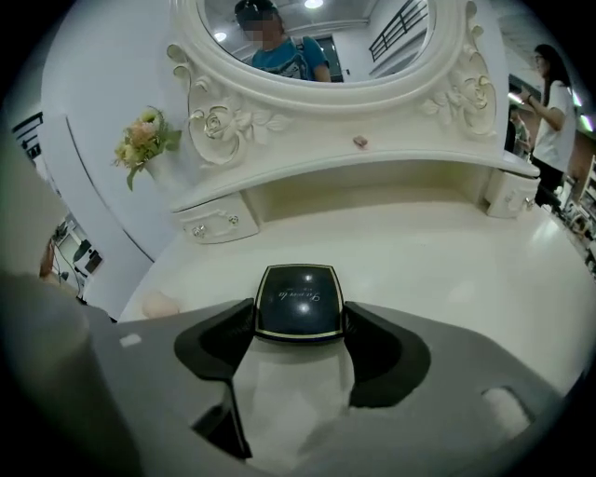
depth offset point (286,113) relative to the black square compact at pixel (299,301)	10.9cm
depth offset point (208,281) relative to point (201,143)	-6.1cm
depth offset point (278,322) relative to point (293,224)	-14.4cm
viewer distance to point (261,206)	23.8cm
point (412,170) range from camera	21.5cm
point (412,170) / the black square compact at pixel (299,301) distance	30.5cm
